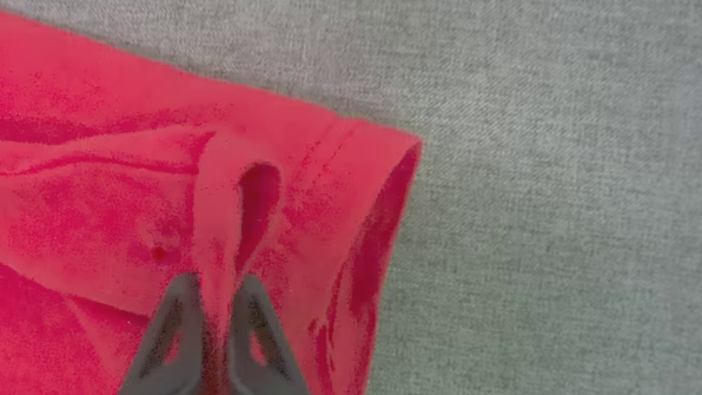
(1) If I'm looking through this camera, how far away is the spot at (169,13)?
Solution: 15.6 centimetres.
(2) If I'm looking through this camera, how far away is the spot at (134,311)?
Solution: 13.8 centimetres.
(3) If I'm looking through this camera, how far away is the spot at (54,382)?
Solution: 14.3 centimetres.
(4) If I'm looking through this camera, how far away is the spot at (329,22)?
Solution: 16.1 centimetres.
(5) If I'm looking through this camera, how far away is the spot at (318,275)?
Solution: 13.8 centimetres.
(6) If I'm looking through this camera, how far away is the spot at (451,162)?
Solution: 16.2 centimetres.
